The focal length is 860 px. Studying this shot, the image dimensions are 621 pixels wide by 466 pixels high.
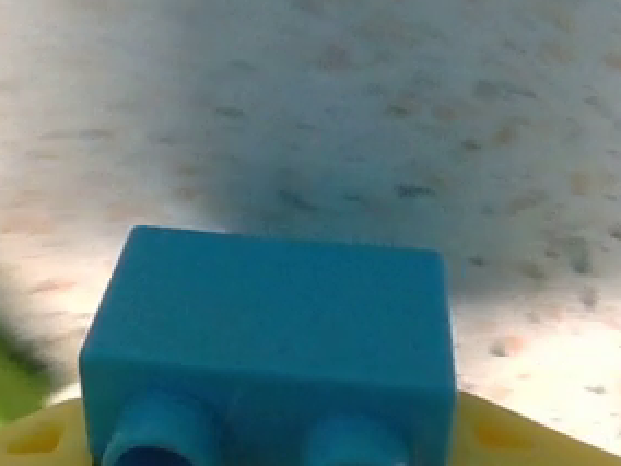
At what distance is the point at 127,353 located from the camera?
7.5cm

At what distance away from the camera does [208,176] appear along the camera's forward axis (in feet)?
0.353

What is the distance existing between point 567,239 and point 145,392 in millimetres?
55

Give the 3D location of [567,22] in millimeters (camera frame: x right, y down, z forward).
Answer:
(27, -23, 91)

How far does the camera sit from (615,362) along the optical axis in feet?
0.371

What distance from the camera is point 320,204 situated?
107 millimetres

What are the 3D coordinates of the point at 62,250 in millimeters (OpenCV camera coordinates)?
(-34, 2, 117)

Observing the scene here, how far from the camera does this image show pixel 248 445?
79 millimetres

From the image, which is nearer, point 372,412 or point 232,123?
point 372,412

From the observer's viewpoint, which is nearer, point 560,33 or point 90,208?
point 560,33

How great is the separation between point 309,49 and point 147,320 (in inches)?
1.46

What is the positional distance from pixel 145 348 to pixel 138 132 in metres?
0.038

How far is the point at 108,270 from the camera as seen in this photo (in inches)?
4.62

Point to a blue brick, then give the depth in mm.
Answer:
[267, 362], 76 mm

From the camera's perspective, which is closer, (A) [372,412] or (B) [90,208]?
(A) [372,412]

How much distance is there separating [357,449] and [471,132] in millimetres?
42

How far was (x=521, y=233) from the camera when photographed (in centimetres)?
10.5

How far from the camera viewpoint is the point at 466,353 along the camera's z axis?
116 mm
